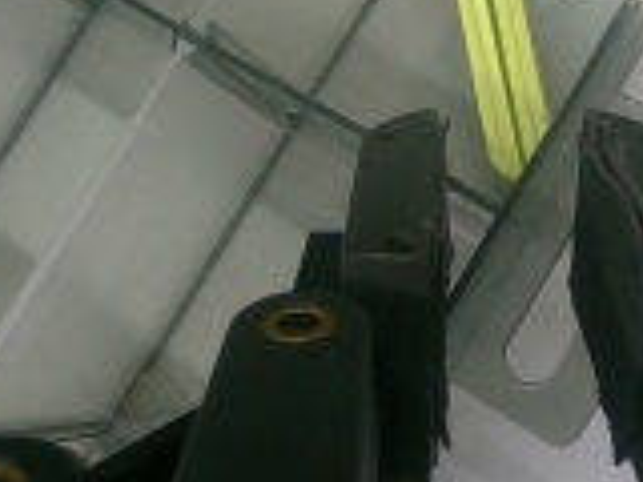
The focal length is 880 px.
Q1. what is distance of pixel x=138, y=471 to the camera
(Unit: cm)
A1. Depth: 6.9 cm.

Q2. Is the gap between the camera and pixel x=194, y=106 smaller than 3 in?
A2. no

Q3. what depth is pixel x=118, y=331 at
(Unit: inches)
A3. The depth is 5.7 in.

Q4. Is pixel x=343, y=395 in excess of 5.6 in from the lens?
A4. no

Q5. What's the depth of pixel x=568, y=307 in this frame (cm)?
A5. 13.8 cm or so.

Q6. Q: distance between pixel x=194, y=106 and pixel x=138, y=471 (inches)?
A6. Around 2.7 in, point to point.

